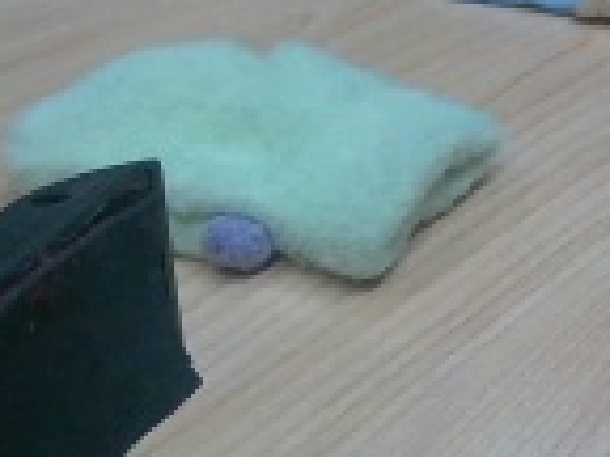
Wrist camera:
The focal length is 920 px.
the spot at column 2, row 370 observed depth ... 7.5 centimeters.
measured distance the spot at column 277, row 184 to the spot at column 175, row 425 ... 6.1 centimeters.
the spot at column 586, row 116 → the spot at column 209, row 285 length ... 11.7 centimeters.
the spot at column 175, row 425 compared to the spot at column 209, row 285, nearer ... The spot at column 175, row 425.
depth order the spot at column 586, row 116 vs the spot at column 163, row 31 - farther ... The spot at column 163, row 31.
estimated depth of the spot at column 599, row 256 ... 20.6 centimeters.
